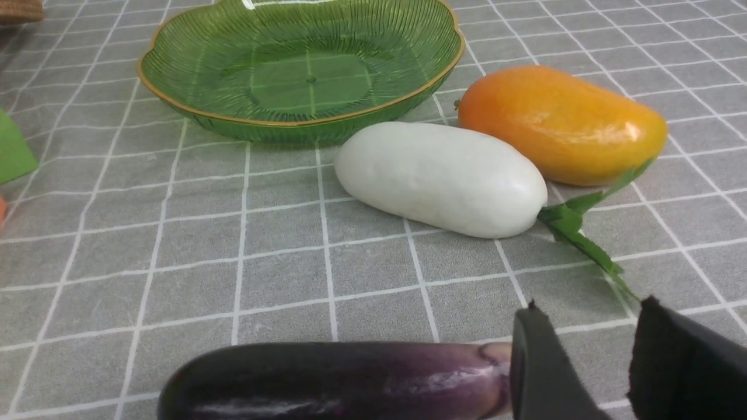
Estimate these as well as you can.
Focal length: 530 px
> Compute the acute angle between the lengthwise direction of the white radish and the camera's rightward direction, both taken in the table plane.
20 deg
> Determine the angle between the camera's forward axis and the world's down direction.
48 deg
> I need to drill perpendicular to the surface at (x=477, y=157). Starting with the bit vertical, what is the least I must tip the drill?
7 deg
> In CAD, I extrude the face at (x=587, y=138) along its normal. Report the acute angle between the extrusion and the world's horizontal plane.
41 deg
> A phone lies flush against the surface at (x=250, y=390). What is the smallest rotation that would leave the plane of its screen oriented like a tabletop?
8 deg
